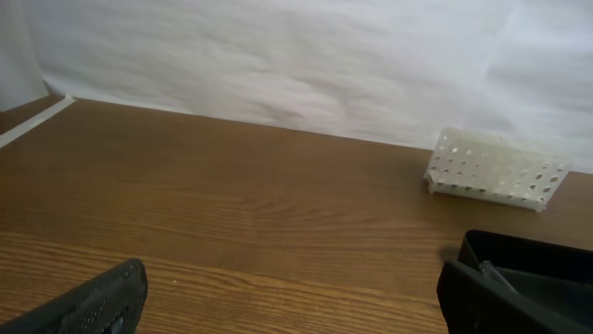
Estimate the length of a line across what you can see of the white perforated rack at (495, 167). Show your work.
Physical size ~ 19.9 cm
Edge pixels: (430, 158), (562, 182)
Size in the image = sqrt((562 - 430)**2 + (182 - 158)**2) = 134 px
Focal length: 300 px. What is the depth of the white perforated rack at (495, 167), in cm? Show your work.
Distance = focal length * physical size / size in the image = 300 * 19.9 / 134 = 44.6 cm
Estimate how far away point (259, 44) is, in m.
0.564
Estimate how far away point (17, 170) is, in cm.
40.8
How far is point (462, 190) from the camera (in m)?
0.471
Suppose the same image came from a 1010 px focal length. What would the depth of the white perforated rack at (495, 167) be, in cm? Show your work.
Distance = focal length * physical size / size in the image = 1010 * 19.9 / 134 = 150.0 cm
